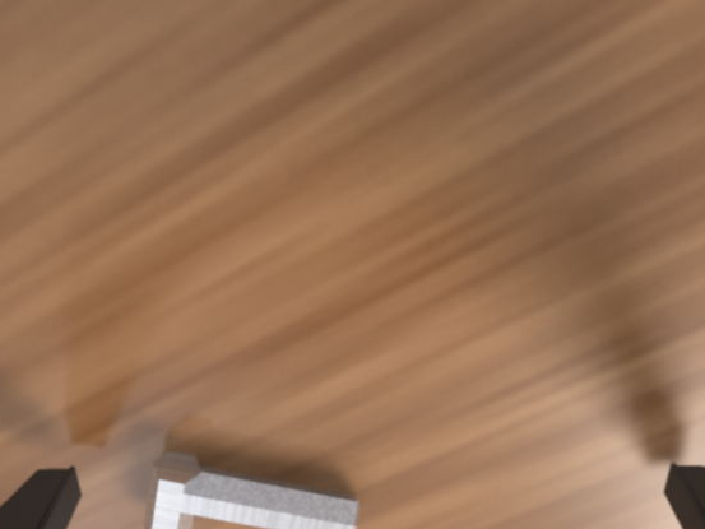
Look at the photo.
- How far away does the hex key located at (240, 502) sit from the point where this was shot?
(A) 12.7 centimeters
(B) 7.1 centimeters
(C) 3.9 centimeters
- A
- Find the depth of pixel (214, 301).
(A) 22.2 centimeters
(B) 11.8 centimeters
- B
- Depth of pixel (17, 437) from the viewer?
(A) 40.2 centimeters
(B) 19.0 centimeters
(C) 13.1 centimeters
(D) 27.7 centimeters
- C
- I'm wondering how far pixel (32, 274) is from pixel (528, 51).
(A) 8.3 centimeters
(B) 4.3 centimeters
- A
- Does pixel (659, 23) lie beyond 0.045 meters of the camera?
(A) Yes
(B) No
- A
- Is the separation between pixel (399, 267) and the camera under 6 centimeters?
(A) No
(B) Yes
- A
